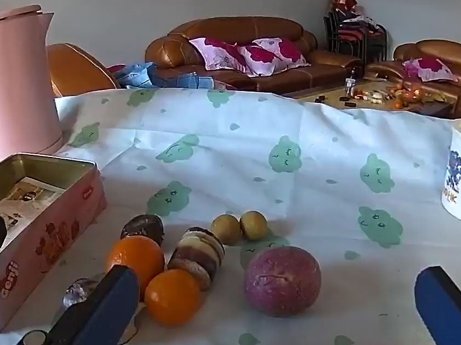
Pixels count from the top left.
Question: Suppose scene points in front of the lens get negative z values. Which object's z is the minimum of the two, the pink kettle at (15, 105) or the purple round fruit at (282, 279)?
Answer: The pink kettle.

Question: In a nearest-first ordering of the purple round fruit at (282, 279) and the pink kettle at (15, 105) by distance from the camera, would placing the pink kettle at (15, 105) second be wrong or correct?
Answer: Correct.

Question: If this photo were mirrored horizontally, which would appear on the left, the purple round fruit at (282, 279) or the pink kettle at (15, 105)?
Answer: The purple round fruit.

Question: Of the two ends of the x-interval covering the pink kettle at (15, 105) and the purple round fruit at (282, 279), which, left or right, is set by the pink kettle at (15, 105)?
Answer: Left.

